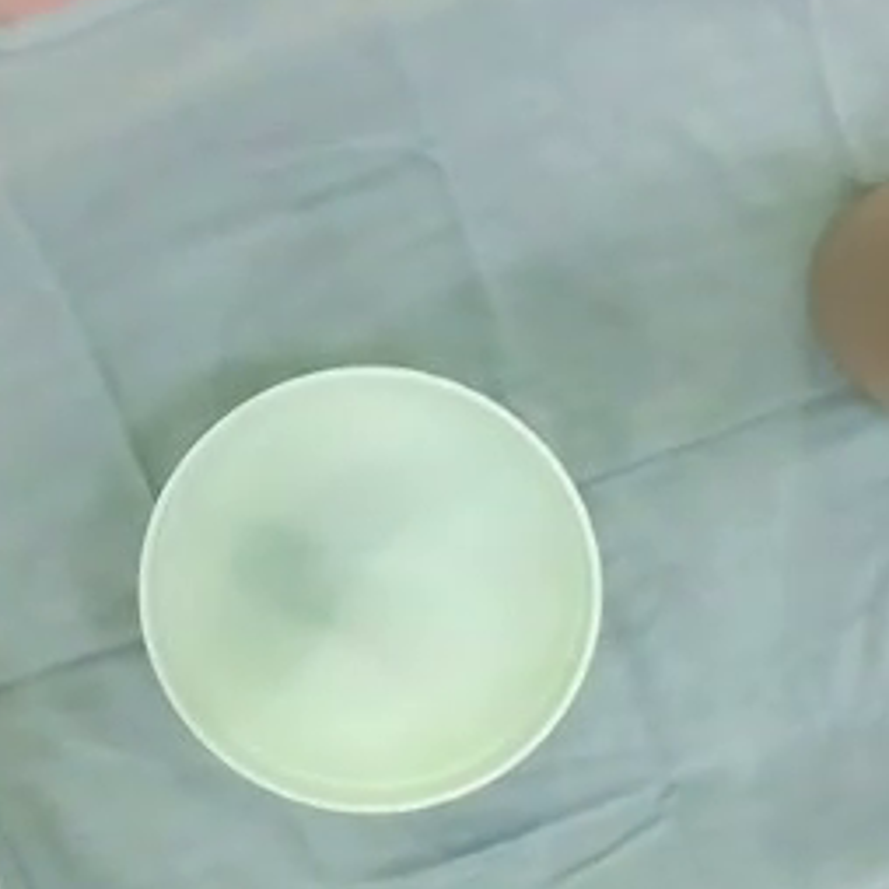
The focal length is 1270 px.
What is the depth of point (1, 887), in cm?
36.9
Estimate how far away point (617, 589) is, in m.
0.37
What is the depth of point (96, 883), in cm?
38.5
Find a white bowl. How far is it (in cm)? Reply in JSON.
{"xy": [372, 572], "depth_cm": 35.6}
